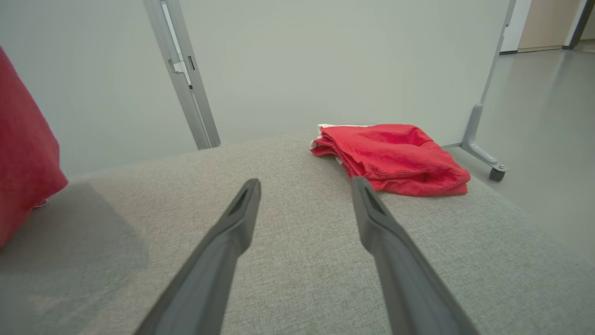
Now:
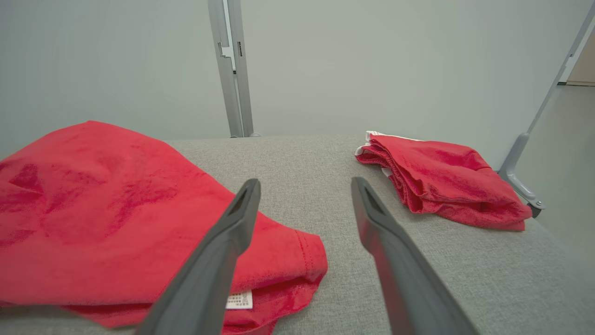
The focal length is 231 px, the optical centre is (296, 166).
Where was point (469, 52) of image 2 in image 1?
[412, 36]
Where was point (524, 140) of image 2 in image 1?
[479, 110]
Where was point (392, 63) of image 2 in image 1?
[342, 57]
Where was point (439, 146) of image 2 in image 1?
[384, 128]
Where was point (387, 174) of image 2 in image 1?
[340, 162]
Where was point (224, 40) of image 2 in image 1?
[174, 56]
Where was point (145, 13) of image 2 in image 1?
[89, 41]
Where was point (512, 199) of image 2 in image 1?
[449, 166]
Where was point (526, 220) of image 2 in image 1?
[469, 183]
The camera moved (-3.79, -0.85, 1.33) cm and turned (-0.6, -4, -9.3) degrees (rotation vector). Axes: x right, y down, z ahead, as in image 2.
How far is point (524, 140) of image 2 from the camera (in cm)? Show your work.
In image 1: (479, 110)
Lens distortion: too large to triangulate
Depth: about 75.8 cm
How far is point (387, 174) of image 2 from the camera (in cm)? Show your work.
In image 1: (340, 162)
Lens distortion: small
With the camera's turn undone = (340, 162) rotated by (0.6, 4, 9.3) degrees = (357, 168)
Shift in x = 357 - 387 = -30 px
Pixels from centre = 357 - 296 = 61 px
Depth = (focal length * move right - pixels from centre * move ahead) / shift = (231 * (-3.79) - 61 * 1.33) / (-30) = (-875.49 - 81.13) / (-30) = -956.62 / (-30) = 31.9 cm
